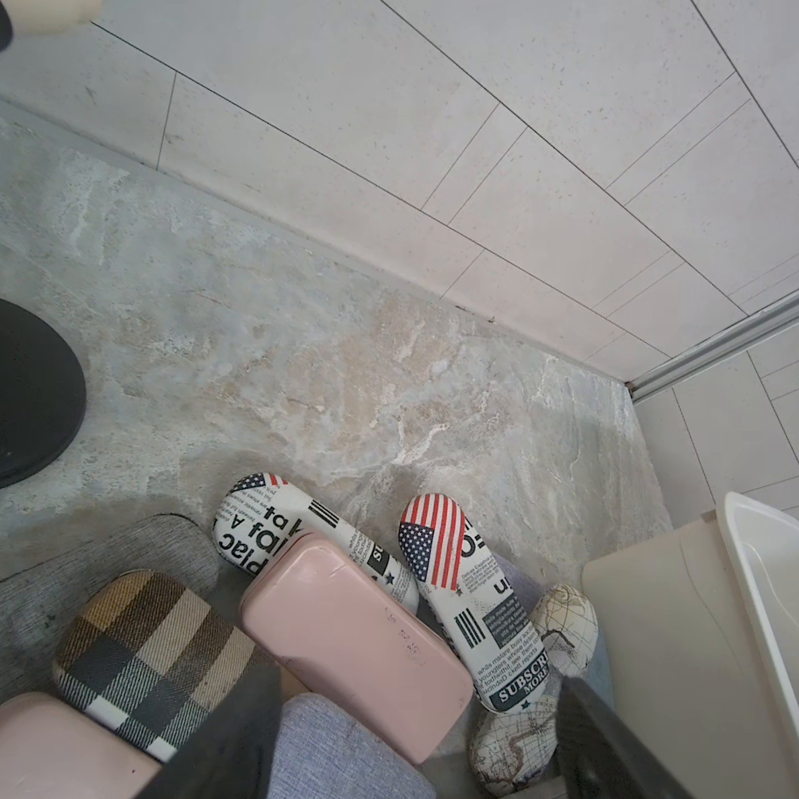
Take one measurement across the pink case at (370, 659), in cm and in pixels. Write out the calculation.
Real size ≈ 16.3 cm
Opposite edges: (267, 568), (448, 729)
Apparent size = √((448 - 267)² + (729 - 568)²) = 242 px
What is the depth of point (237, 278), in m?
0.382
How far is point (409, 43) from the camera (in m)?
0.346
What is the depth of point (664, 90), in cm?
39.1
